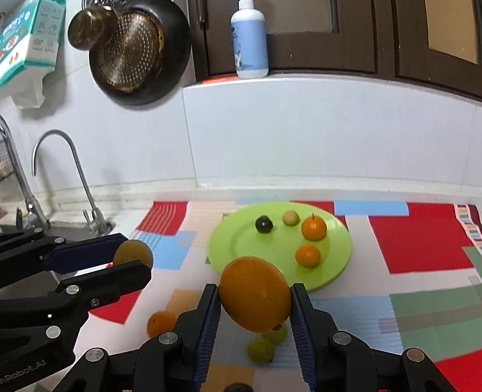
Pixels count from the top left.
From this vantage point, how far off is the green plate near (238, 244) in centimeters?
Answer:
39.5 cm
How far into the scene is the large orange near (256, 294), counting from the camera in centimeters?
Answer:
9.9 cm
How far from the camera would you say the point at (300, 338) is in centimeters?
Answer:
7.9 cm
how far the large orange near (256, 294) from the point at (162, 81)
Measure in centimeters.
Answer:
41.5 cm
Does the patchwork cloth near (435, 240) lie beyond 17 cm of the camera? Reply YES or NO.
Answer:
YES
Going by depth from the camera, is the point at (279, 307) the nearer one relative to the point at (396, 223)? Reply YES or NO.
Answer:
YES
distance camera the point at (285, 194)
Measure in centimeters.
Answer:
47.8 cm
